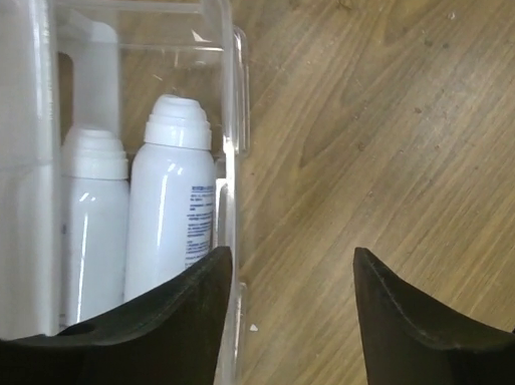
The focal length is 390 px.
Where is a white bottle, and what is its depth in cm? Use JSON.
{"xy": [173, 168], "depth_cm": 19.7}
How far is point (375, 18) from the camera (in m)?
0.234
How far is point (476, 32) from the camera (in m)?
0.237
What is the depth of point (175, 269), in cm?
20.5
